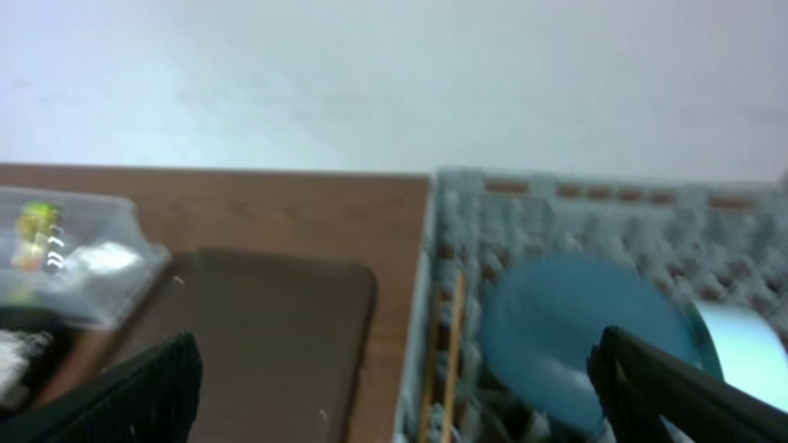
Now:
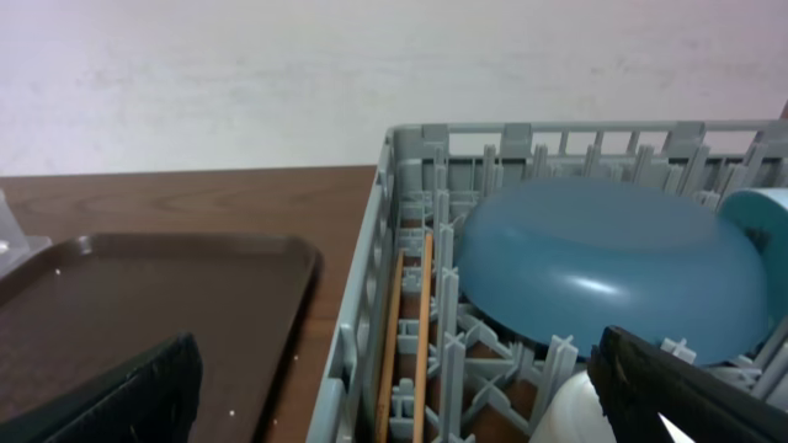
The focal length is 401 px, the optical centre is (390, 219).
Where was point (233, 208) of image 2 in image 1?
[300, 219]
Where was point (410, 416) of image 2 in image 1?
[441, 428]
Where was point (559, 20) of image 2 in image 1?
[598, 65]
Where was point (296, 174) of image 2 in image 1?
[348, 181]
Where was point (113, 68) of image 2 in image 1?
[194, 88]
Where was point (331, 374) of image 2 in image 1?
[401, 431]
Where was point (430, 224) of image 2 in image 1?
[463, 259]
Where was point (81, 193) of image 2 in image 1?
[173, 192]
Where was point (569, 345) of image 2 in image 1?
[542, 418]
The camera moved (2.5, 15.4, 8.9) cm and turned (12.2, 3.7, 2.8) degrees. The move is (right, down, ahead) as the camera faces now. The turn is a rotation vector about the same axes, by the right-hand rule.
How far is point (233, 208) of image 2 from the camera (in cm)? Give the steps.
In image 1: (300, 219)
Lens distortion: small
Without the rotation = (300, 219) rotated by (-12.2, -3.7, -2.8) degrees = (272, 312)
Disparity in y = 312 - 208 = 104 px
Pixels from centre = 312 - 219 = 93 px
Depth = (focal length * move down - pixels from centre * move ahead) / disparity = (401 * 15.4 - 93 * 8.9) / 104 = (6175.4 - 827.7) / 104 = 5347.7 / 104 = 51.4 cm
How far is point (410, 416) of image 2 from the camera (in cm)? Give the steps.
In image 1: (441, 428)
Lens distortion: small
Without the rotation = (441, 428) rotated by (-12.2, -3.7, -2.8) degrees = (434, 547)
Disparity in y = 547 - 416 = 131 px
Pixels from centre = 547 - 219 = 328 px
Depth = (focal length * move down - pixels from centre * move ahead) / disparity = (401 * 15.4 - 328 * 8.9) / 131 = (6175.4 - 2919.2) / 131 = 3256.2 / 131 = 24.9 cm
